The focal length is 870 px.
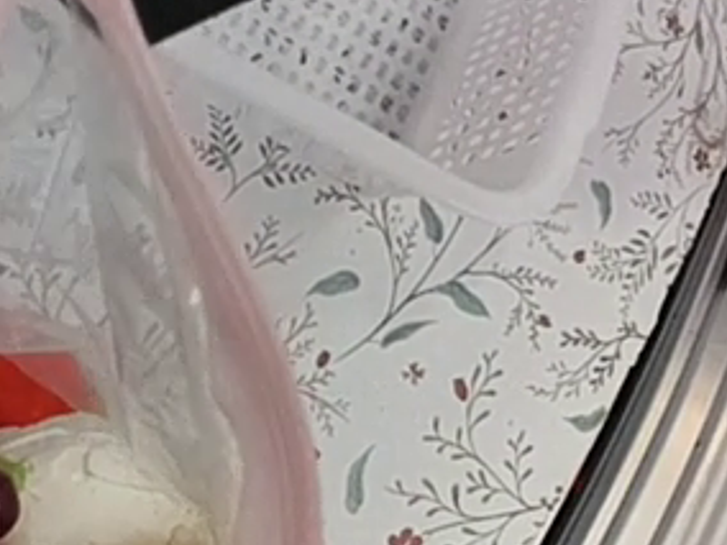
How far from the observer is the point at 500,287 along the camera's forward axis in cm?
43.4

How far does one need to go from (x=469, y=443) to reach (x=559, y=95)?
16.6cm

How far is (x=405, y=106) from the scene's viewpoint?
17.03 inches

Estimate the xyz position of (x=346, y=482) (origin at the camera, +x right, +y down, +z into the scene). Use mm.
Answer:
(-7, 93, 383)

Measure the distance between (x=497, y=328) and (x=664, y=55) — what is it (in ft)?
0.741

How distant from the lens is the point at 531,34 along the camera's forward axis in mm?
400

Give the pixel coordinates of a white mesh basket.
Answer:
(462,70)

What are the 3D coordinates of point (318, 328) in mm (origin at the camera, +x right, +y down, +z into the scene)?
(-20, 25, 394)

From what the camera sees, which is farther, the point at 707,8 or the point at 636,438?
the point at 707,8

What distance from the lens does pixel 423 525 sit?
15.40 inches

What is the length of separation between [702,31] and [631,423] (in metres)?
0.270

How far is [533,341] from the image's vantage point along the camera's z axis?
17.12 inches

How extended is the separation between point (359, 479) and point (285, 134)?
0.537 ft

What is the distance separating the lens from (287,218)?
0.400 m

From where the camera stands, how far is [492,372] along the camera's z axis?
42.2 centimetres

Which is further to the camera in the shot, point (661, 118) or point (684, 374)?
point (661, 118)

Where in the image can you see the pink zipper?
(270, 454)

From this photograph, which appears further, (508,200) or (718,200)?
(718,200)

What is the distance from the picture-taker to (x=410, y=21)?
1.469ft
